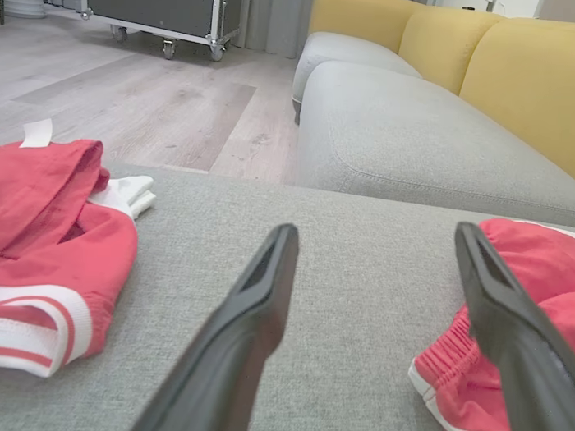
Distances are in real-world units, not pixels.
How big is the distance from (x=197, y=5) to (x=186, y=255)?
2.438 metres

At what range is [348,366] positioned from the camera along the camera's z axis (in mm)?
219

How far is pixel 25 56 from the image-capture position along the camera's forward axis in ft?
6.675

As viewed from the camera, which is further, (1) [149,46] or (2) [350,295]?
(1) [149,46]

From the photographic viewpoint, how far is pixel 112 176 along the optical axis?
15.64 inches

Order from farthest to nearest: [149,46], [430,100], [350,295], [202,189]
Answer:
[149,46] → [430,100] → [202,189] → [350,295]

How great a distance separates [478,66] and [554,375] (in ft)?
5.341

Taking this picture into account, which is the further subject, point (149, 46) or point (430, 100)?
point (149, 46)

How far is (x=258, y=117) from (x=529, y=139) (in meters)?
1.182

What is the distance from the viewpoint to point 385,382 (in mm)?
211

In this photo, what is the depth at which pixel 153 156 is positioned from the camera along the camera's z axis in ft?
4.350

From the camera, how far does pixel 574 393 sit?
55mm

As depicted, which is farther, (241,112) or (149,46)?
(149,46)

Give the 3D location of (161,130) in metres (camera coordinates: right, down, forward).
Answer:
(-0.431, -0.299, 1.519)

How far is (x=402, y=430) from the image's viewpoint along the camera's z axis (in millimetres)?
189

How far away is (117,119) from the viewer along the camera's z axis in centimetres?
154.3

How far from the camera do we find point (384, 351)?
229 mm

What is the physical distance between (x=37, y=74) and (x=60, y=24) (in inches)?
48.55

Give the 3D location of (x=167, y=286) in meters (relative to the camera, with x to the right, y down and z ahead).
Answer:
(-0.069, 0.043, 0.260)

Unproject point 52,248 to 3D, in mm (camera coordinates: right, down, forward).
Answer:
(-124, 18, 245)

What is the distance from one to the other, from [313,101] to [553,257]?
88.9cm

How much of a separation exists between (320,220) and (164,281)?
0.144 meters

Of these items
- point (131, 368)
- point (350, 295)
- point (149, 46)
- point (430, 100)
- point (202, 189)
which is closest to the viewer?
point (131, 368)
